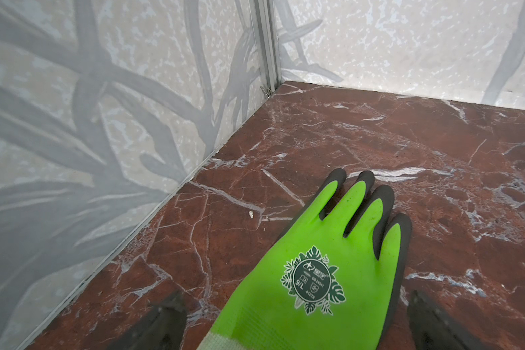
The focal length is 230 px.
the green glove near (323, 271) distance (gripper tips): 3 in
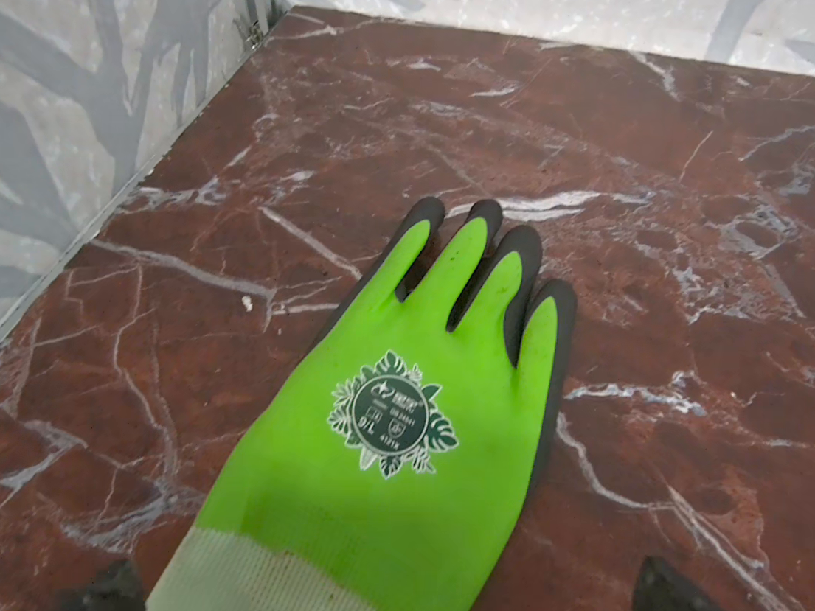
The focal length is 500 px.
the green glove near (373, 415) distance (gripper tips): 4 in
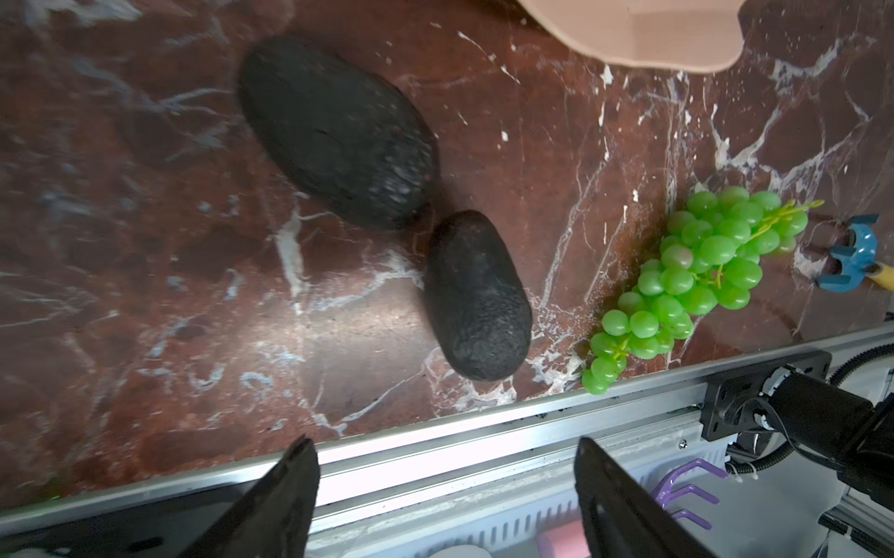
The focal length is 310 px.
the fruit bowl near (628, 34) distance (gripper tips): 8 in
